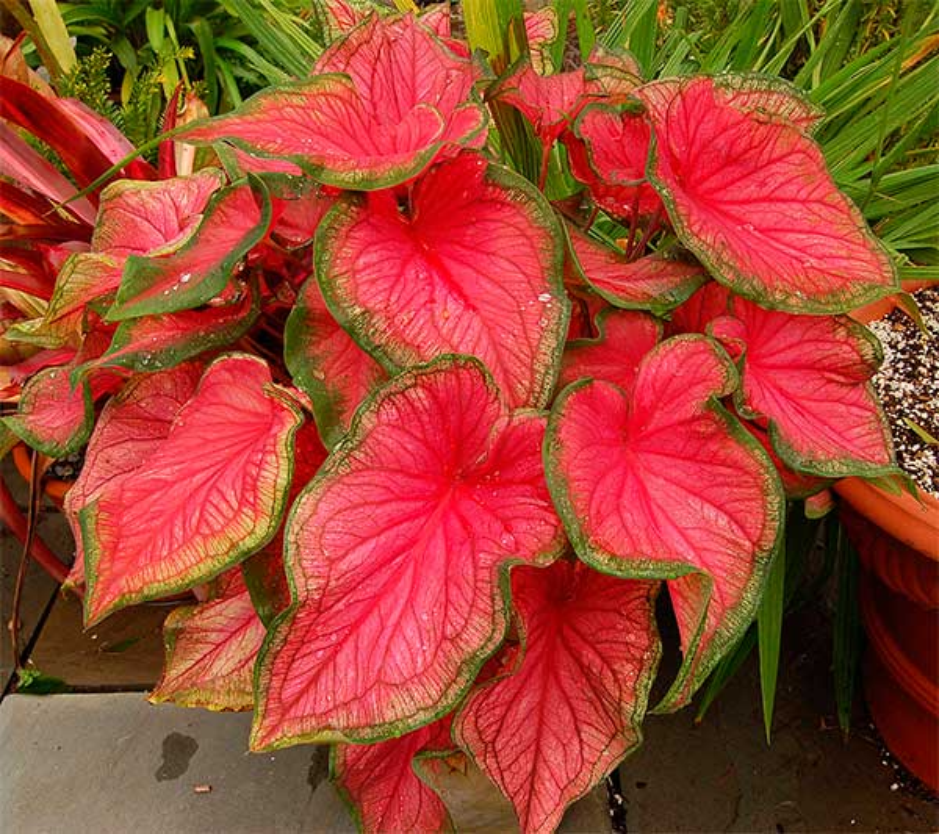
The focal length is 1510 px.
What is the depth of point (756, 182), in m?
0.921
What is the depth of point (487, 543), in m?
0.860
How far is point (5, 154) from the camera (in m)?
1.136
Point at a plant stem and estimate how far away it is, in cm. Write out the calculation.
Position in the image: (24, 560)
Endpoints: (13, 665), (36, 454)
Apparent span = √((36 - 13)² + (665 - 454)²) = 212 px
True span ≈ 17.0 cm
Depth = focal length · true span / apparent span = 1510 · 17.0 / 212 = 121.1 cm
